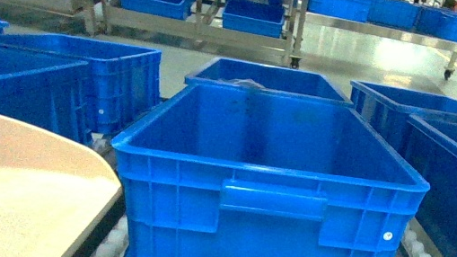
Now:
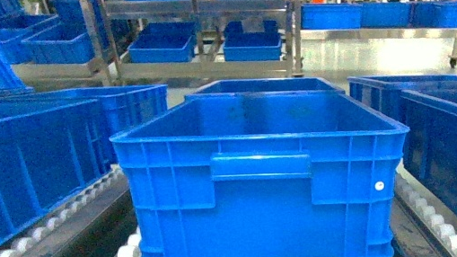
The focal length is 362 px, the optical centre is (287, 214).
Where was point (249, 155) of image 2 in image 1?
[264, 189]
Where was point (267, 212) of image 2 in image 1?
[269, 244]
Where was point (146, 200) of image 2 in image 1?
[143, 214]
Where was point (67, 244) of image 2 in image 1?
hidden
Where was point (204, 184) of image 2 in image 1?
[209, 207]
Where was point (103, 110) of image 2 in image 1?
[92, 74]
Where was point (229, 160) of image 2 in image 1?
[242, 190]
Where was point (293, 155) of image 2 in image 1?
[310, 197]
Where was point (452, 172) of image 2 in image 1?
[447, 215]
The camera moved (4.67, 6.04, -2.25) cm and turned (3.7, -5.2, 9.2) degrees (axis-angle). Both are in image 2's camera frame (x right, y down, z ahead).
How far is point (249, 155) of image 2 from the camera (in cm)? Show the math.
Same point in image 1: (264, 189)
Lens distortion: small
With the camera's turn undone = (264, 189) rotated by (-3.7, 5.2, -9.2) degrees = (295, 214)
Disparity in y = 214 - 155 = 59 px
Pixels from centre = 214 - 214 = 0 px
Depth = (focal length · move down - pixels from centre · move ahead) / disparity = (362 · 6.04 - 0 · (-2.25)) / 59 = (2186.48 - 0) / 59 = 2186.48 / 59 = 37.1 cm
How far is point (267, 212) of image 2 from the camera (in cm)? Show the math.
Same point in image 1: (269, 244)
Lens distortion: small
With the camera's turn undone = (269, 244) rotated by (-3.7, 5.2, -9.2) degrees = (309, 267)
Disparity in y = 267 - 212 = 55 px
Pixels from centre = 267 - 214 = 53 px
Depth = (focal length · move down - pixels from centre · move ahead) / disparity = (362 · 6.04 - 53 · (-2.25)) / 55 = (2186.48 - (-119.25)) / 55 = 2305.73 / 55 = 41.9 cm
